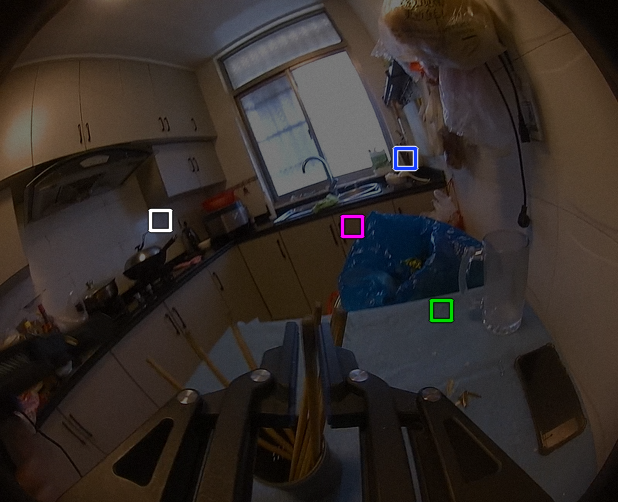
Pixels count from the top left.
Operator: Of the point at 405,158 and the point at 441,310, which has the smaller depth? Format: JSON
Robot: {"answer": "point at 441,310"}
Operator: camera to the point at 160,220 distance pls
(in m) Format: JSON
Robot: {"answer_m": 1.63}
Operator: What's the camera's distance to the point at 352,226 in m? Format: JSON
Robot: {"answer_m": 1.37}
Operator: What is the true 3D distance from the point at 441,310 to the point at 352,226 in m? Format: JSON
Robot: {"answer_m": 1.03}
